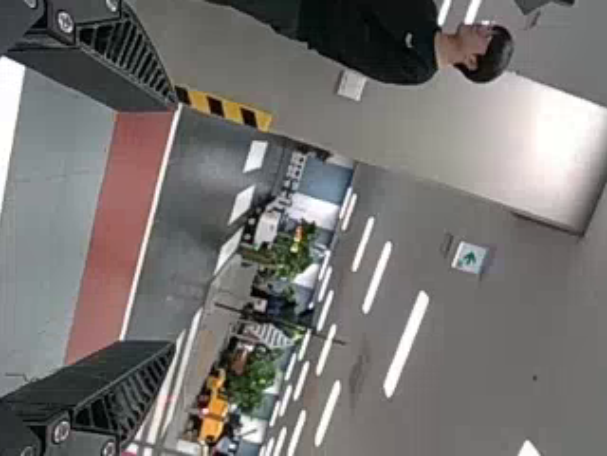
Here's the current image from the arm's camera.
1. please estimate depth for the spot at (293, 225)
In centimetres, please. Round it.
around 1044 cm
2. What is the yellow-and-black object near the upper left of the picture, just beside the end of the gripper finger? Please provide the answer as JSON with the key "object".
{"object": "hazard-striped marking"}
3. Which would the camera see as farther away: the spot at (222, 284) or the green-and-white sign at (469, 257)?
the spot at (222, 284)
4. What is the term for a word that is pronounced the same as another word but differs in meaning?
Such a word is called a homophone.
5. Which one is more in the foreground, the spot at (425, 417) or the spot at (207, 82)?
the spot at (207, 82)
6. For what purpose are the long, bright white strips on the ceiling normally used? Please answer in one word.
Lighting
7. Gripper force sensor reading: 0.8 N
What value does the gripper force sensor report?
The gripper force sensor reports 0.8 N.
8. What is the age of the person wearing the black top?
The person's exact age cannot be determined from the photo.
